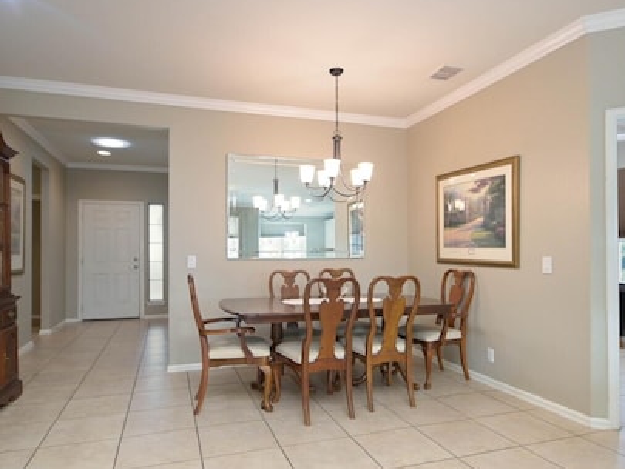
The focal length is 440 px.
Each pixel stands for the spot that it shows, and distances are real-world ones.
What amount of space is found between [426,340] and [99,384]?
292cm

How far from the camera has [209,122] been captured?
457 cm

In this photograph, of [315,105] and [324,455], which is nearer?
[324,455]

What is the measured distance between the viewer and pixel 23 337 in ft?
16.8

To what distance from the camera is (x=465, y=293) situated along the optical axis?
4.02m

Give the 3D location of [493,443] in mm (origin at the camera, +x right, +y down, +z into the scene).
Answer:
(1122, 1297, 2667)

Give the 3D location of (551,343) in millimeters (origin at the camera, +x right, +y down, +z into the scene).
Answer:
(1791, 814, 3222)

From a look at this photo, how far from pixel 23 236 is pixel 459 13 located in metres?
5.35

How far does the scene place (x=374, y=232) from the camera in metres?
5.04

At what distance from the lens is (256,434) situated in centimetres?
284

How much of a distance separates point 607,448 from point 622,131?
423 cm

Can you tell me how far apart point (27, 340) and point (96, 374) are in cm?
164

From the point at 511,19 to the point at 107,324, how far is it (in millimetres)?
6861

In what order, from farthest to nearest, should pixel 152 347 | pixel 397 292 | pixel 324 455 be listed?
pixel 152 347 → pixel 397 292 → pixel 324 455

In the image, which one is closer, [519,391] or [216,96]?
[519,391]

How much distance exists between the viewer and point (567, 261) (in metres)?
3.10

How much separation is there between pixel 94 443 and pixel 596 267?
3.44m

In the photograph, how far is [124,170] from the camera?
7653 millimetres

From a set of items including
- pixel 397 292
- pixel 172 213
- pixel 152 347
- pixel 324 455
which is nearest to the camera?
pixel 324 455

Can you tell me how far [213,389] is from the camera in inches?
150

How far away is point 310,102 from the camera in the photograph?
4.57 meters

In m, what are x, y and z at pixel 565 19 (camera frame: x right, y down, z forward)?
(1.70, -1.44, 2.94)

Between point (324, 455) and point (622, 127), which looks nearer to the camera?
point (324, 455)
